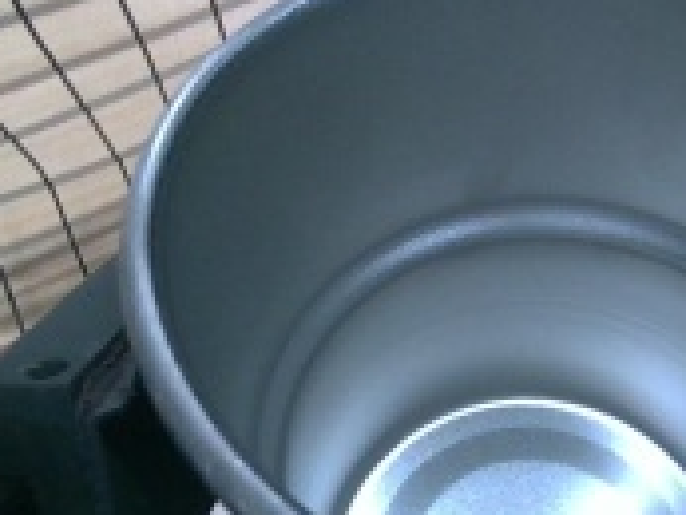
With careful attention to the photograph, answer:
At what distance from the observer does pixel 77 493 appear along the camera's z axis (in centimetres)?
7.5

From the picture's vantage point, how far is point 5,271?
0.568 feet

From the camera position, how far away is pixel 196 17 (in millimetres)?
201

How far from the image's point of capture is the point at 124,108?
190 millimetres

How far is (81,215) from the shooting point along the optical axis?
17.8 cm

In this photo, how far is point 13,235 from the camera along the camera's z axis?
177mm

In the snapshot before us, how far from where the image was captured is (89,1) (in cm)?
20.4

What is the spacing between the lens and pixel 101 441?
7.4cm
